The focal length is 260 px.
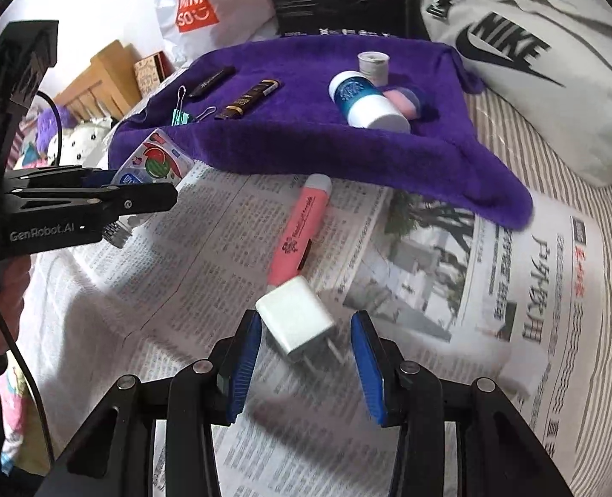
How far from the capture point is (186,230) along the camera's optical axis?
6.86 inches

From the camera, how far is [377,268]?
0.137 metres

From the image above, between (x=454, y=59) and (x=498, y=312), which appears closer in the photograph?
(x=498, y=312)

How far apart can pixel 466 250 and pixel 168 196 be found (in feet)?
0.596

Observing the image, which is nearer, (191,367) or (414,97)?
(191,367)

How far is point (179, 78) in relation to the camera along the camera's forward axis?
0.875 feet

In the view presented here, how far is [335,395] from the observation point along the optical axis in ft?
0.350

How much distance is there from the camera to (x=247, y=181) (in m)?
0.186

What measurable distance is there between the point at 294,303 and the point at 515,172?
19.2cm

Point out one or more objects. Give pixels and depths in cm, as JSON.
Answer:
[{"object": "pink-blue ball", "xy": [402, 99], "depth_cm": 17.2}, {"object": "newspaper", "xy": [215, 238], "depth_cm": 16.6}, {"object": "white charger plug", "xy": [296, 319], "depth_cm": 10.5}, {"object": "pink highlighter", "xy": [301, 229], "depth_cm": 14.3}]

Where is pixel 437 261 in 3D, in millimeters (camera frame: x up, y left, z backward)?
(-7, -72, -131)

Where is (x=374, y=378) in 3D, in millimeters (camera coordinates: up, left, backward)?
(-41, -22, -74)

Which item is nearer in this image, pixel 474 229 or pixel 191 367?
pixel 191 367

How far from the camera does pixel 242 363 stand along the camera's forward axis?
82 mm

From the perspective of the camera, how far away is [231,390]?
0.069 metres

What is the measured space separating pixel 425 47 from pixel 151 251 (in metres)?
0.335

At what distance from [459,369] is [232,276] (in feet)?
0.439

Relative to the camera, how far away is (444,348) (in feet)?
0.357
